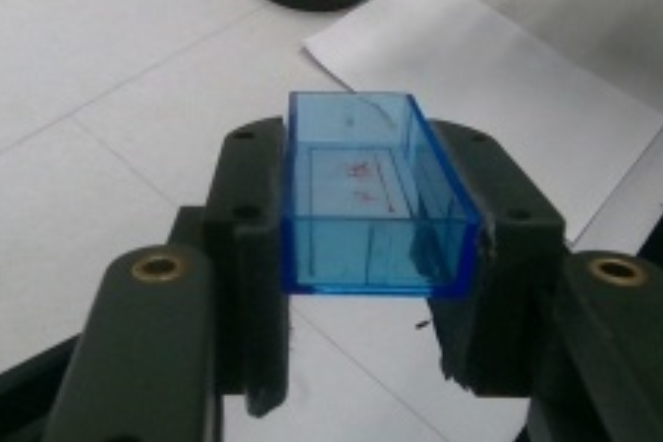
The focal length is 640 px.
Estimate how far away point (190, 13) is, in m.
0.295
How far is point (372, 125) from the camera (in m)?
0.126
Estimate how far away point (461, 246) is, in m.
0.091
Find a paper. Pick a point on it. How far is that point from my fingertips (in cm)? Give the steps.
Where the fingertips would meet: pixel (337, 208), depth ≈ 10.8 cm
Paper: pixel (428, 45), depth ≈ 30.7 cm
Forward = object depth - fingertip depth = 30.7 - 10.8 = 19.9 cm
Right of the fingertips ≈ 5.2 cm
Down from the fingertips ≈ -8.7 cm
Distance = √(forward² + right² + down²) = √(19.9² + 5.2² + (-8.7)²) = 22.3 cm
